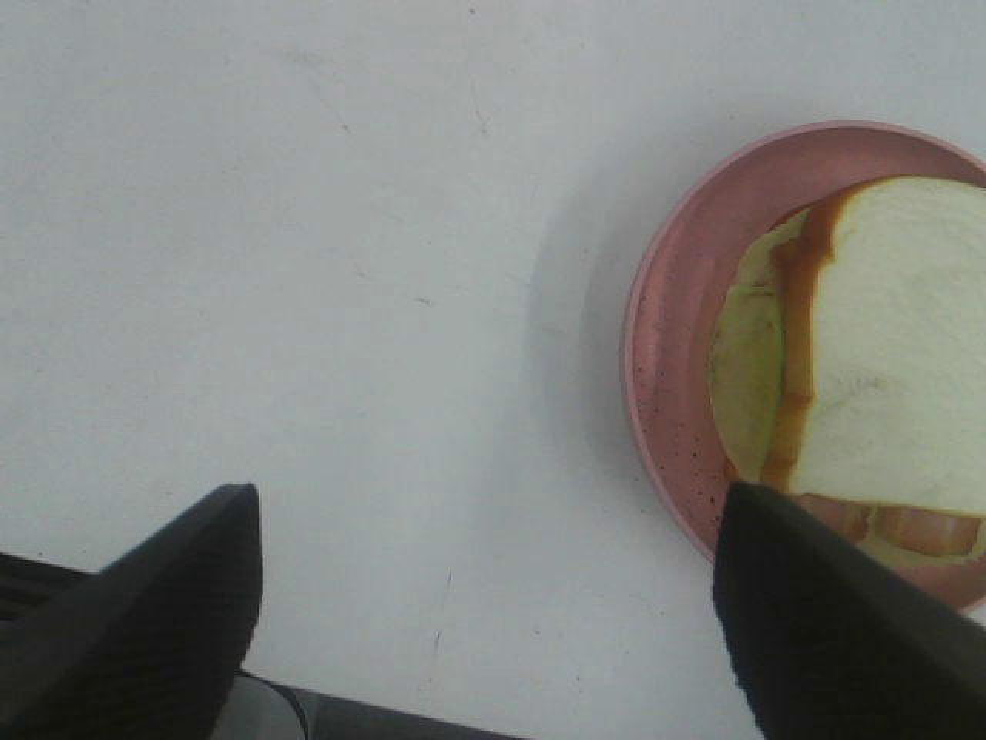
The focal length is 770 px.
The round pink plate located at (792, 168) sits 27 cm from the gripper's fingertips.
